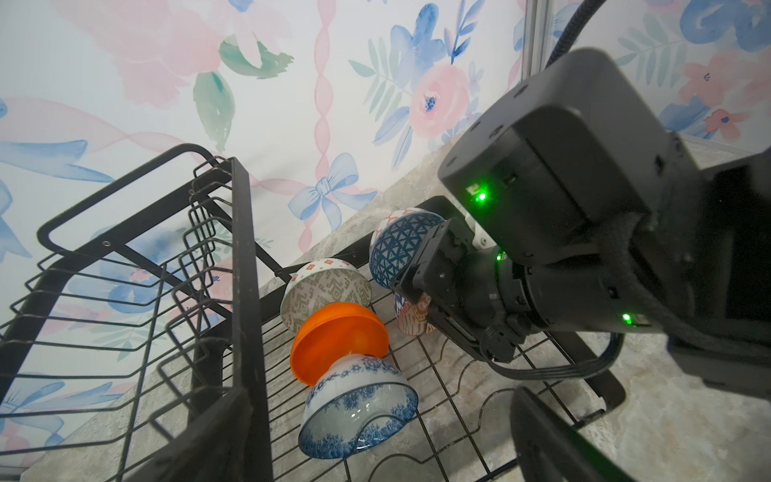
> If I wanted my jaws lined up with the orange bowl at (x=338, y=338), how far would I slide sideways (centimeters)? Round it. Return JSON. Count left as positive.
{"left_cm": 4}
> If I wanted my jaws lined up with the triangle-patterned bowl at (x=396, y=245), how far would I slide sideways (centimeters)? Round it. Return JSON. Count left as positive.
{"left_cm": -2}
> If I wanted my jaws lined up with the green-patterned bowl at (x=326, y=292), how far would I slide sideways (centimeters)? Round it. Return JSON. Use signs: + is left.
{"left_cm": 6}
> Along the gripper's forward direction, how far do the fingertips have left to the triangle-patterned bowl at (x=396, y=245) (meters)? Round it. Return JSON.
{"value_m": 0.22}
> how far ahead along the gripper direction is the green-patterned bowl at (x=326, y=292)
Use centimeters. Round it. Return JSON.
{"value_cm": 21}
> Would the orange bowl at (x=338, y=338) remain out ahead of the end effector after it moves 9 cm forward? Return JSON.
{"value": true}
